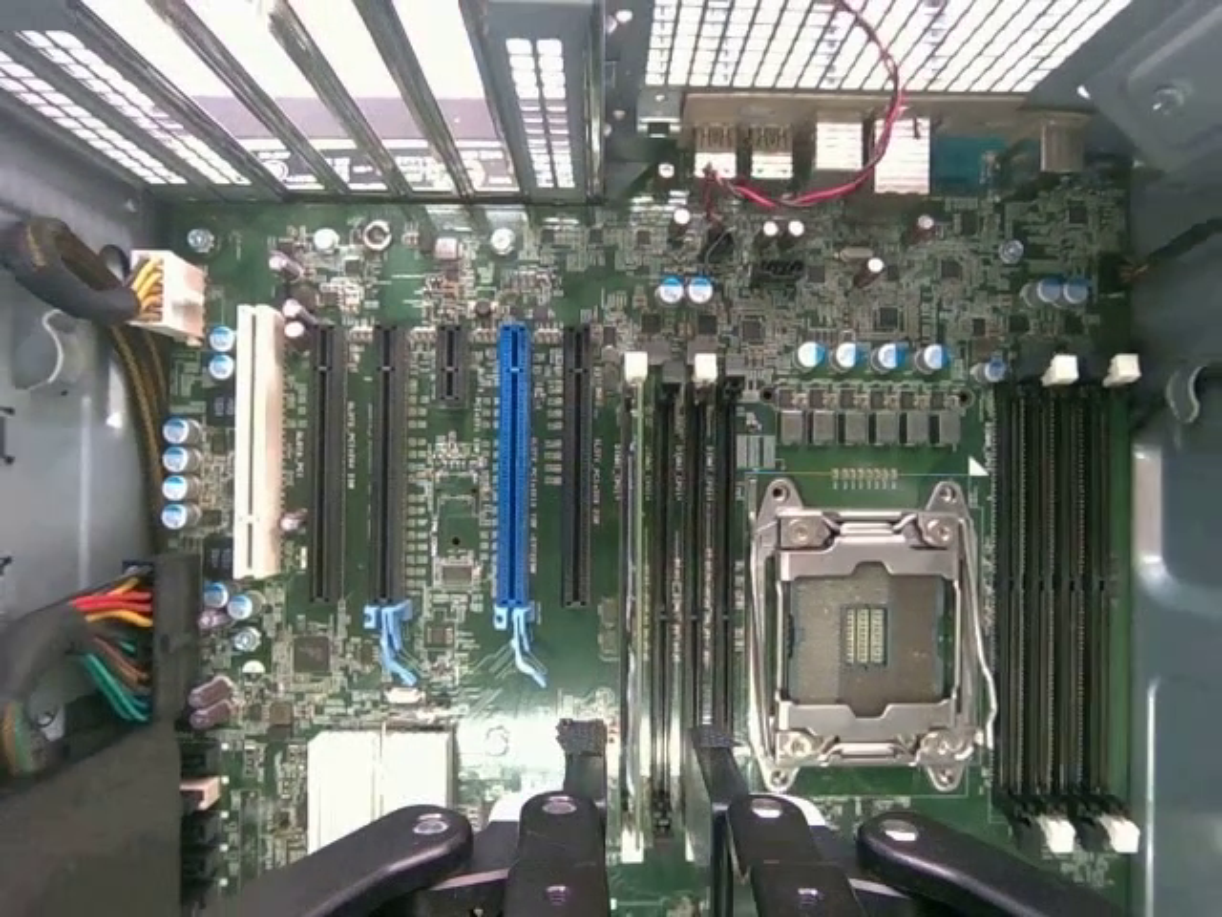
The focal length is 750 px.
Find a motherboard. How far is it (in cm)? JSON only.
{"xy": [652, 467], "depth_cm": 24.8}
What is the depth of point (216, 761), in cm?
24.5
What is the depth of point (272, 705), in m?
0.245
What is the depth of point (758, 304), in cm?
25.1
